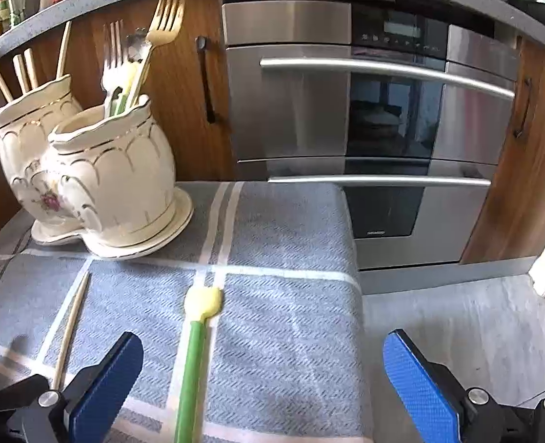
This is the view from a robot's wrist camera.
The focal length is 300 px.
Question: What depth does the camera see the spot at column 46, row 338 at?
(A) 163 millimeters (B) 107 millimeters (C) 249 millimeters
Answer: A

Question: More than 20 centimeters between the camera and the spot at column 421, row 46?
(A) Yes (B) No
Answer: A

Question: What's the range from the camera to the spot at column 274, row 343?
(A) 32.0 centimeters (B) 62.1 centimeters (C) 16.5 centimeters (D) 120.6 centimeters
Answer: C

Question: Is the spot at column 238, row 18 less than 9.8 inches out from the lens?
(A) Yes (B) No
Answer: B

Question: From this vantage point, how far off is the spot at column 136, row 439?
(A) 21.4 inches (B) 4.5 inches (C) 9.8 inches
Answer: B

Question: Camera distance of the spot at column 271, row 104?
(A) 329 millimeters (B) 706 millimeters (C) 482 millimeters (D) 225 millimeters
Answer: C

